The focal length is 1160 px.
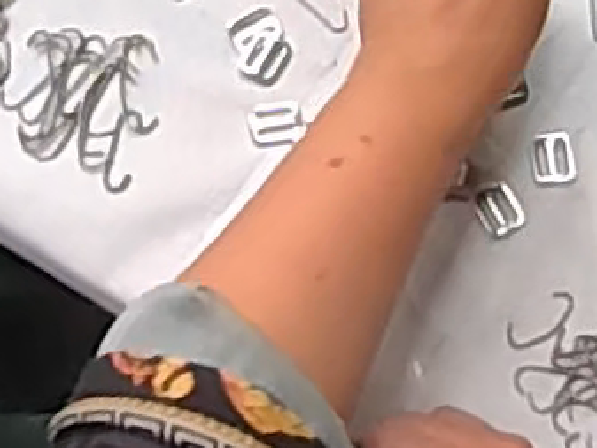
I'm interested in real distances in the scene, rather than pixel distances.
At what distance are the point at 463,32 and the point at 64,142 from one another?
191 mm

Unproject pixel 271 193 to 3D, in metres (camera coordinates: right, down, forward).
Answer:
(-0.009, -0.010, 0.393)

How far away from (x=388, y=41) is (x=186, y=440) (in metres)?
0.170

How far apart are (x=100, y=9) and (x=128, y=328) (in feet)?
0.693

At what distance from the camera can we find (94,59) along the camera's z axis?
1.724 ft

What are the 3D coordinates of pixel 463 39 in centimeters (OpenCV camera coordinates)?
(6.1, -6.8, 42.1)

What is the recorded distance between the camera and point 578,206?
0.498 m

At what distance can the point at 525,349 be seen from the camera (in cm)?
48.1

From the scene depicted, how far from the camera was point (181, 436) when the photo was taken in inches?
12.94

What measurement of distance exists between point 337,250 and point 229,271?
3.6 cm

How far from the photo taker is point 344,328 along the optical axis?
1.259ft

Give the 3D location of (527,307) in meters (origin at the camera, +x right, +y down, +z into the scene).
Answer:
(0.096, 0.035, 0.487)

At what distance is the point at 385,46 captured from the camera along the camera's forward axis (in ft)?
1.379

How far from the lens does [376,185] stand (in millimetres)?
397

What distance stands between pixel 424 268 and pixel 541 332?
0.183 feet

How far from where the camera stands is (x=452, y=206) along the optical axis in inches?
19.61

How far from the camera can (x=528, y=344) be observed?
1.582 feet
